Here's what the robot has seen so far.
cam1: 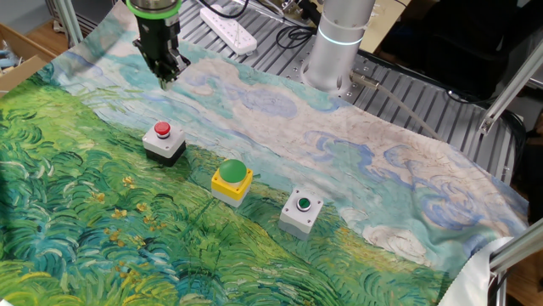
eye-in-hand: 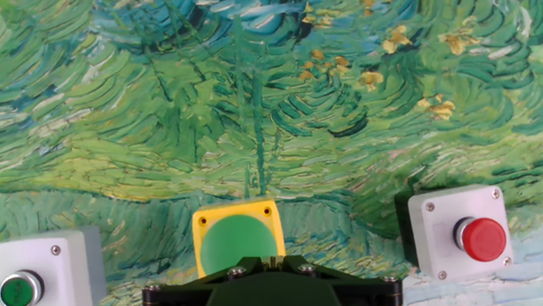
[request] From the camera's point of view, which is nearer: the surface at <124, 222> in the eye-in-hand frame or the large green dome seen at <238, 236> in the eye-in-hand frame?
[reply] large green dome seen at <238, 236> in the eye-in-hand frame
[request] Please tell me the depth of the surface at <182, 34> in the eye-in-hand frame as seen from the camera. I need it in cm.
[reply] 40.1
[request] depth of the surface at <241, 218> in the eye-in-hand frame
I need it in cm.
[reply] 31.8
